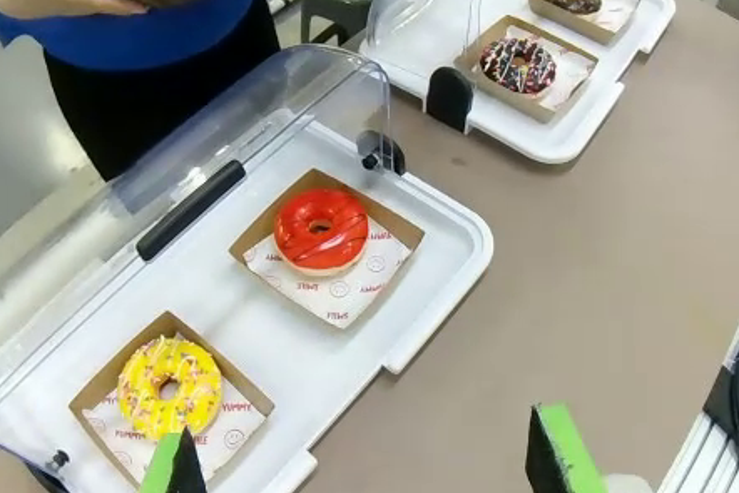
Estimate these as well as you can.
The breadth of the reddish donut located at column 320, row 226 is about nine centimetres.
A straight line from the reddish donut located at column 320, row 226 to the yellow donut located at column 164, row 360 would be nineteen centimetres long.
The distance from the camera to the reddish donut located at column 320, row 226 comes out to fifty-eight centimetres.
